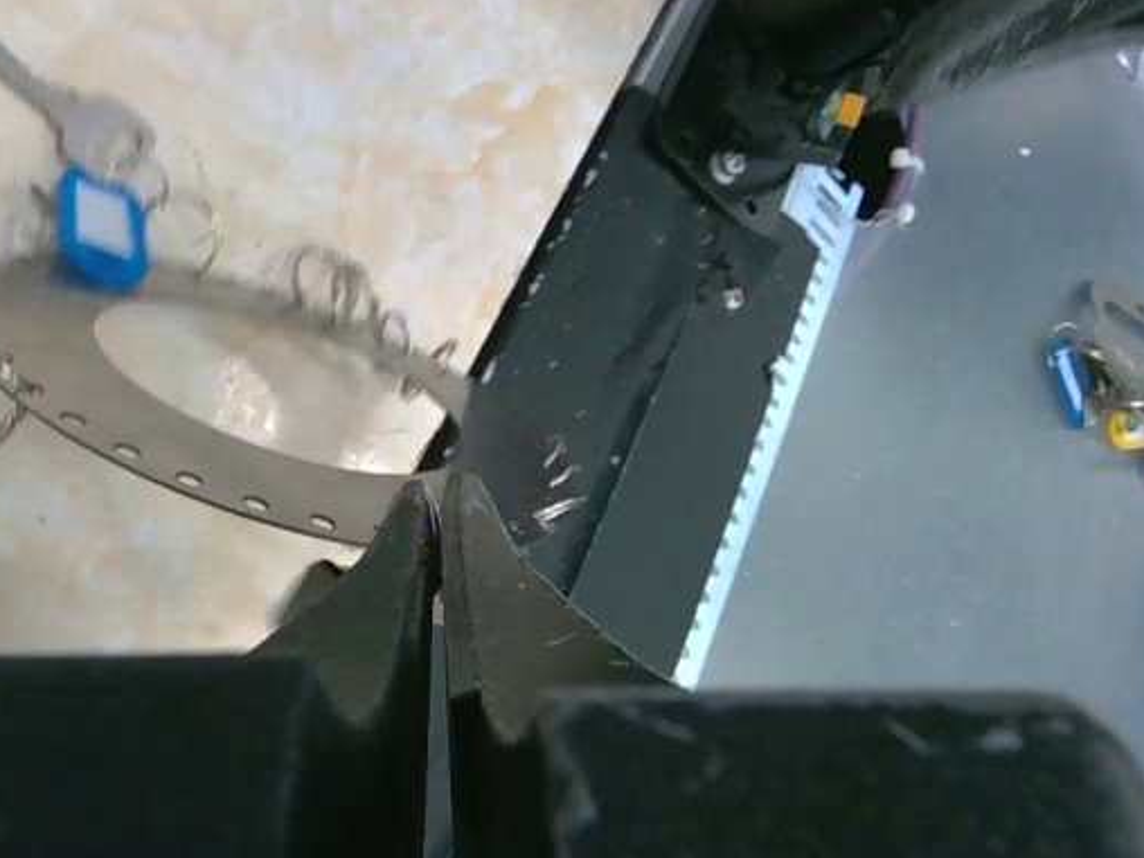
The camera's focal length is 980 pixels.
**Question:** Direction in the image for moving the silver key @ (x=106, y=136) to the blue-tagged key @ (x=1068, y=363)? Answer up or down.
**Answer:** down

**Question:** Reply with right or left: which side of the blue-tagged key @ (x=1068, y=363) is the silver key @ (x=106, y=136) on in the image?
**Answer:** left

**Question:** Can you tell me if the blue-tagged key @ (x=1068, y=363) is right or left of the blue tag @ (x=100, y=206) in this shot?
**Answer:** right

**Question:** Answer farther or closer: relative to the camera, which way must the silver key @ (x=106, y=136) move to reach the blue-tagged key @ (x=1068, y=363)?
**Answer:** farther

